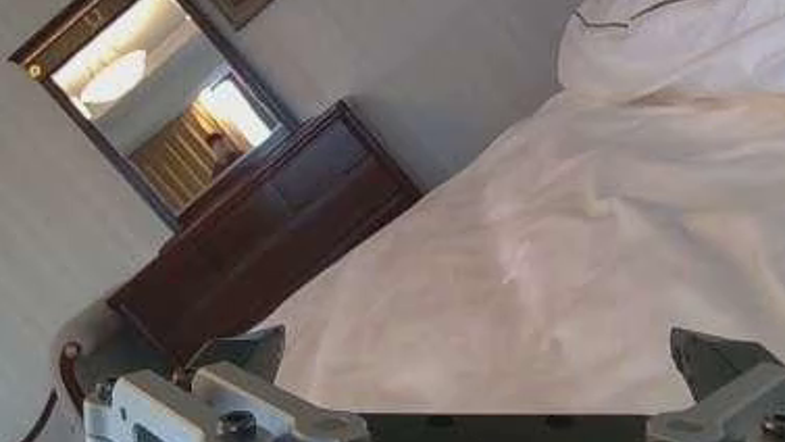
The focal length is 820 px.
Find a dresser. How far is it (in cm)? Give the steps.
Pixel: (263, 234)
Edge pixels: (139, 332), (379, 145)
Apparent size = √((379 - 139)² + (332 - 145)²) = 304 px
Real size ≈ 113.4 cm
Distance = focal length · real size / apparent size = 820 · 113.4 / 304 = 305.9 cm
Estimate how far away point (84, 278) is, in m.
3.459
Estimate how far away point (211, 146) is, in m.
3.412
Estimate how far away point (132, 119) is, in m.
3.381
